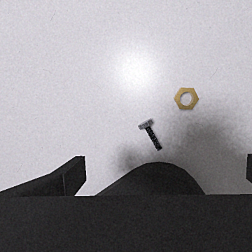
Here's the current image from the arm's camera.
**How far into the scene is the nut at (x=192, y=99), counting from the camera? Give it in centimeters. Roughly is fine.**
roughly 21 centimeters

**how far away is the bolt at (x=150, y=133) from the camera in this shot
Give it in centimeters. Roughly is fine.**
roughly 23 centimeters

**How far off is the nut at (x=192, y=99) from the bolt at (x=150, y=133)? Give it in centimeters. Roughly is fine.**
roughly 7 centimeters

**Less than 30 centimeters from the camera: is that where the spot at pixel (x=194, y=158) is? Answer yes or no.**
yes

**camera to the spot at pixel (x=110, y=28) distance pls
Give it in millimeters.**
roughly 222 millimeters

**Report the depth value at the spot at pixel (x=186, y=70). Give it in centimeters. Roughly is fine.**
roughly 22 centimeters

